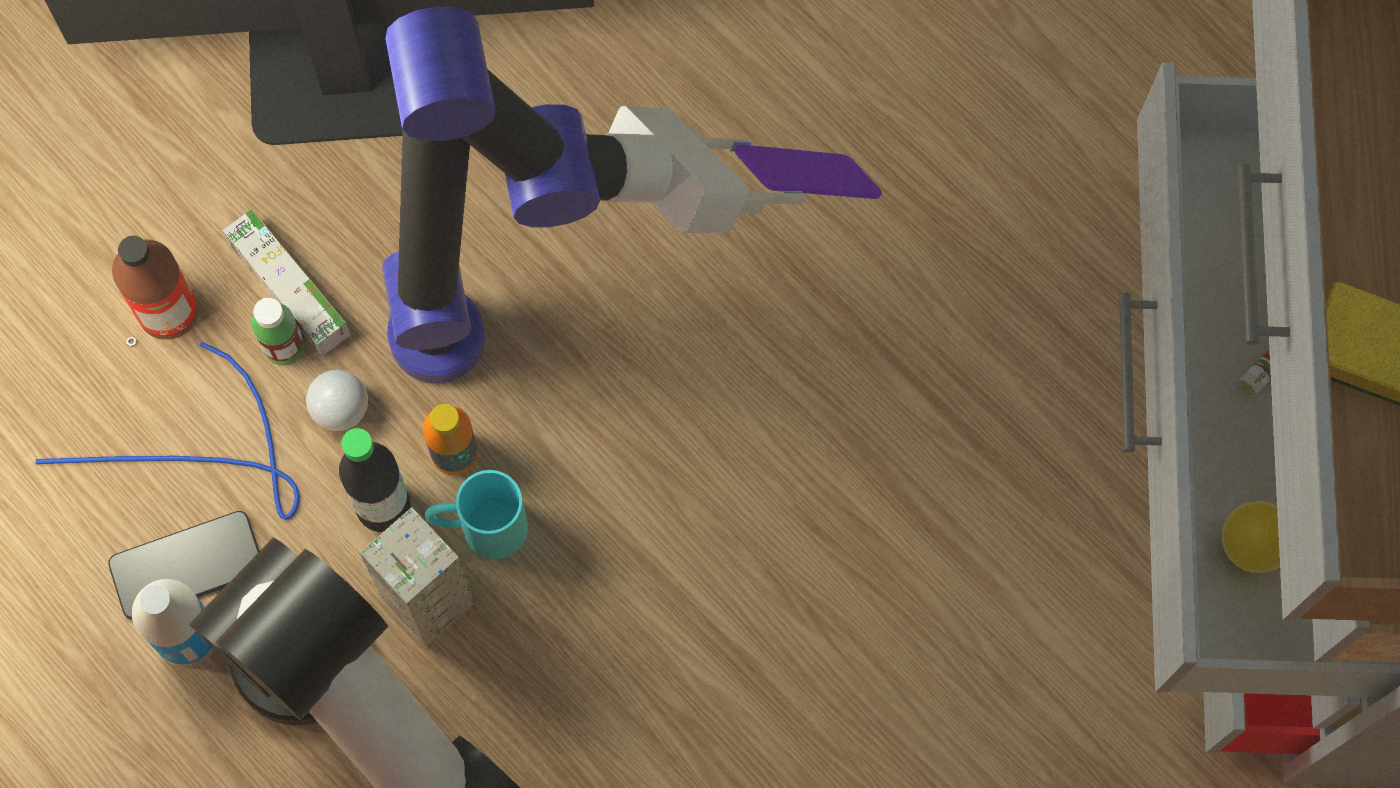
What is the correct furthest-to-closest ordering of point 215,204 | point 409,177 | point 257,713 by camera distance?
point 215,204
point 257,713
point 409,177

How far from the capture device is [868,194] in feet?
8.00

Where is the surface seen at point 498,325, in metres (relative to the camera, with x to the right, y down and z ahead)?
(-0.225, -0.076, 2.656)

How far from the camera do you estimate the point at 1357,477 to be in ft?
6.42

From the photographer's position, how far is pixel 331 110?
2.73 m

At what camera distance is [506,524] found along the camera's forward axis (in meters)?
2.58

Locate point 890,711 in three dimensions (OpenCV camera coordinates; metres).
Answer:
(0.202, 0.337, 2.524)

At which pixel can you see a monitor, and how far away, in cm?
(281, 62), 274.5 cm

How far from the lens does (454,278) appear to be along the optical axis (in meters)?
2.44

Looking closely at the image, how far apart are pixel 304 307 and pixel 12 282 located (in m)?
0.34

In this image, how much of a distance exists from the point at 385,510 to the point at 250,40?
61.6 centimetres

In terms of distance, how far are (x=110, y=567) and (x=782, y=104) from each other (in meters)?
0.92

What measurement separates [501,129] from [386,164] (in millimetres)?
656

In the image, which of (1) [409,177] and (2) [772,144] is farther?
(2) [772,144]

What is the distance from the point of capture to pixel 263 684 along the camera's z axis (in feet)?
7.12

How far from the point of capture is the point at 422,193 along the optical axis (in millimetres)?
2207

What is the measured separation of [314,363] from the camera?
264.0 cm

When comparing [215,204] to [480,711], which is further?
[215,204]
